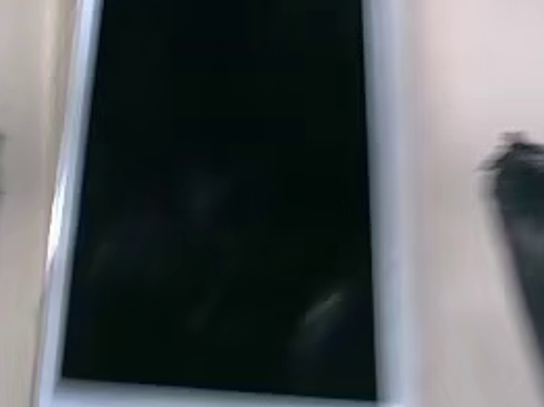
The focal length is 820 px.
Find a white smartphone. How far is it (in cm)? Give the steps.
Pixel: (225, 347)
Endpoints: (61, 155), (405, 183)
Size in pixels = sqrt((405 - 61)**2 + (183 - 155)**2) = 345 px
Real size ~ 6.3 cm
Depth = focal length * real size / size in pixels = 820 * 6.3 / 345 = 15.0 cm
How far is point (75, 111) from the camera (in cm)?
14.8
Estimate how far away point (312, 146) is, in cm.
15.0
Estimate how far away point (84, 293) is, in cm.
13.8
